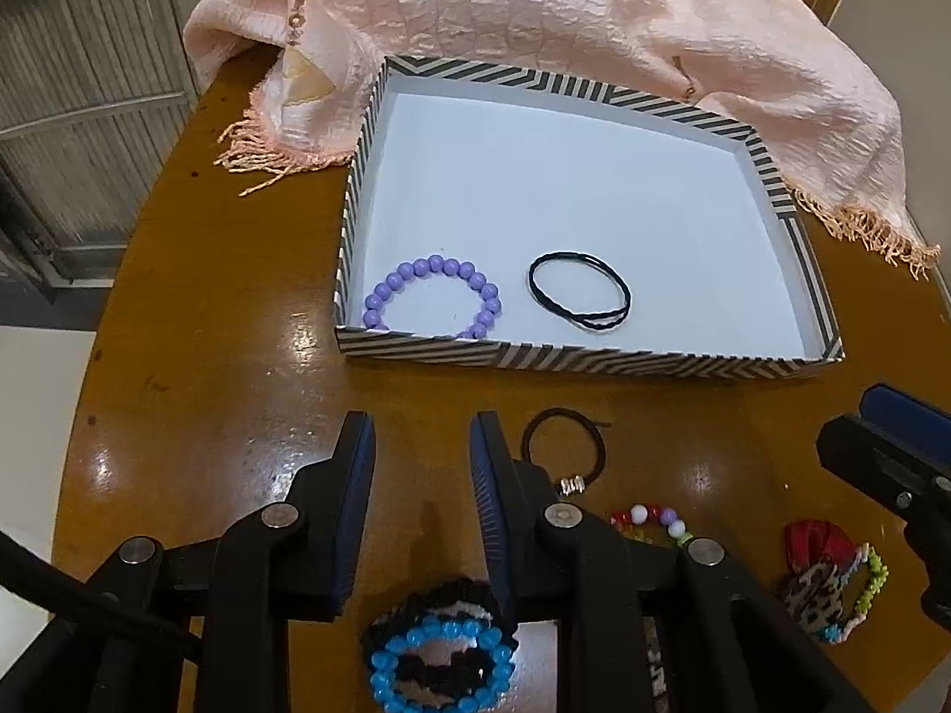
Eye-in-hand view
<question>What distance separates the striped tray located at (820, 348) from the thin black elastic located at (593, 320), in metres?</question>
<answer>0.185</answer>
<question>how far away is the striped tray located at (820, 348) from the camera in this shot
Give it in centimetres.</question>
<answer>25.0</answer>
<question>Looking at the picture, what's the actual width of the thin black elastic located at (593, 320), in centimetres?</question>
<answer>6.6</answer>
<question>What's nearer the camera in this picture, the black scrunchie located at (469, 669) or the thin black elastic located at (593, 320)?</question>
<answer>black scrunchie</answer>
